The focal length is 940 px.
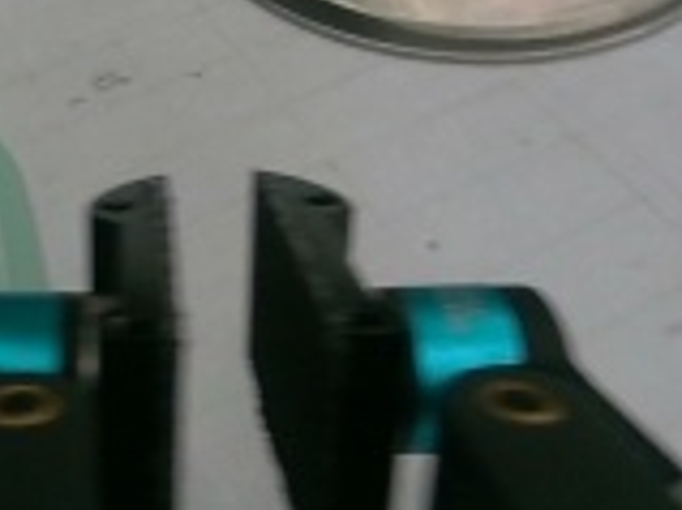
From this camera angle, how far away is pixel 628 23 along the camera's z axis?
0.760 ft

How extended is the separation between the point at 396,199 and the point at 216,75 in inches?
2.10

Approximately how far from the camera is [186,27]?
22.5 centimetres

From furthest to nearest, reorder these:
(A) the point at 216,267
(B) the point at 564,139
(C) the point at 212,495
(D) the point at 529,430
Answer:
(B) the point at 564,139, (A) the point at 216,267, (C) the point at 212,495, (D) the point at 529,430

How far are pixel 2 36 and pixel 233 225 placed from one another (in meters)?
0.083

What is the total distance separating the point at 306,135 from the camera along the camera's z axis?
20.6 cm

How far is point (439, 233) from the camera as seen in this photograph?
0.194 m

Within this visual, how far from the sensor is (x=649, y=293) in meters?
0.189

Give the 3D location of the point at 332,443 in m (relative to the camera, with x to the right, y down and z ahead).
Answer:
(-0.001, 0.015, 0.077)

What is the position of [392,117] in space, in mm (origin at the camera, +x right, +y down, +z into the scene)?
(10, -30, 211)

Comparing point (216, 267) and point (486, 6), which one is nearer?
point (216, 267)

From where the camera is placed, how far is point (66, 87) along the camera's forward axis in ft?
0.690

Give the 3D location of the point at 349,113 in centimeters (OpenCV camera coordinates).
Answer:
(0.1, -3.1, 21.2)

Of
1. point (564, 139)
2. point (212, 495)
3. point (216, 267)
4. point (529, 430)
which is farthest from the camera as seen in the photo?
point (564, 139)

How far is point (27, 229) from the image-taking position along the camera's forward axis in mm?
183

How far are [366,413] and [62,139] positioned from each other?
0.144 metres

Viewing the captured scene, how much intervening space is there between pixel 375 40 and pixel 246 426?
0.101 metres

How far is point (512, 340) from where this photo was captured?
0.253 feet

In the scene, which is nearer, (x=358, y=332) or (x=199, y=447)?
(x=358, y=332)

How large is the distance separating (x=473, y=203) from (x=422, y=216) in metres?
0.011

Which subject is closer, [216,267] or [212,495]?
[212,495]

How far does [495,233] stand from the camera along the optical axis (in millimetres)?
195

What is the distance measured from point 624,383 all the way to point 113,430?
0.413 feet
